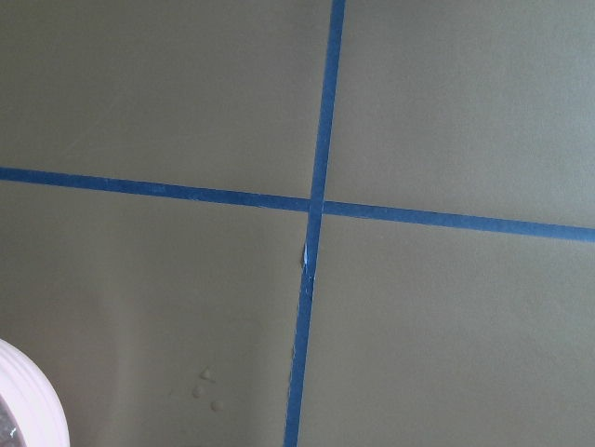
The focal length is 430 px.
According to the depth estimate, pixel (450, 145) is 32.8 cm from the camera.
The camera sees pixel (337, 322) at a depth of 32.3 cm.
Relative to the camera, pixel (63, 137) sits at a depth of 33.2 cm.
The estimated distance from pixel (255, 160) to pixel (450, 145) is 15.0 cm.
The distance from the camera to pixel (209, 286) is 32.6 cm.
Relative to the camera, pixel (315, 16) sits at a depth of 33.3 cm.
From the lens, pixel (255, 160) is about 32.9 cm away.
